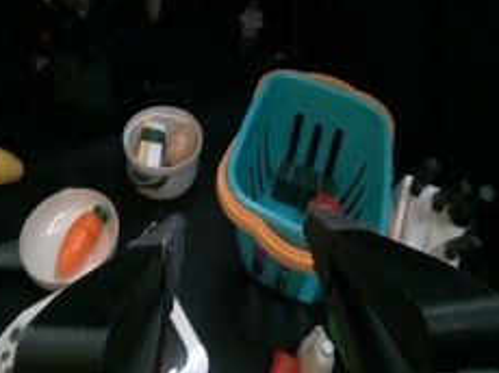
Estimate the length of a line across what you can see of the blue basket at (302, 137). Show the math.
Actual size ~ 17.8 cm
Opposite edges: (230, 148), (387, 222)
Apparent size = sqrt((387 - 230)**2 + (222 - 148)**2) = 174 px
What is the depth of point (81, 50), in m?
0.535
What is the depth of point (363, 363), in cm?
10.5
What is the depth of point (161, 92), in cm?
67.1
